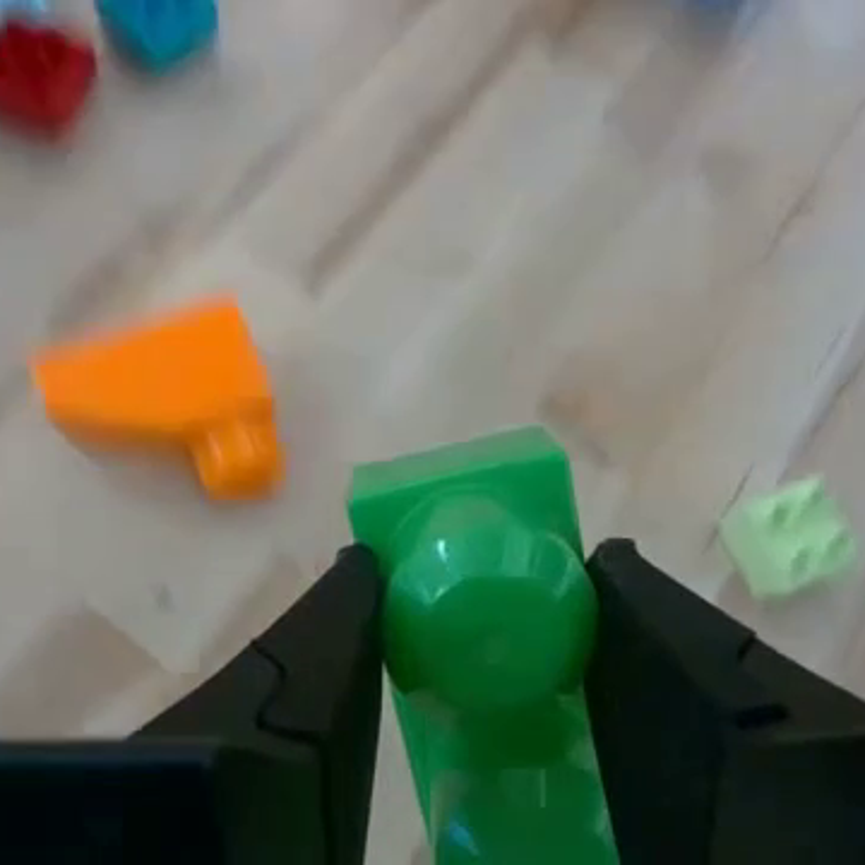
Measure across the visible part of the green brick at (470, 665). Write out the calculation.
True size ~ 2.4 cm
Endpoints: (393, 682), (593, 640)
Size in the image = sqrt((593 - 393)**2 + (682 - 640)**2) = 204 px
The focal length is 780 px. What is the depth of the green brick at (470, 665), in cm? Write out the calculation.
Distance from the camera = focal length * true size / size in the image = 780 * 2.4 / 204 = 9.2 cm
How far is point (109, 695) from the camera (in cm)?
23.1
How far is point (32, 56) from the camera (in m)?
0.264
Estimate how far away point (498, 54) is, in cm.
32.1
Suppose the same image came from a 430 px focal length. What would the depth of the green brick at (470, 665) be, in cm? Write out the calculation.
Distance from the camera = focal length * true size / size in the image = 430 * 2.4 / 204 = 5.1 cm
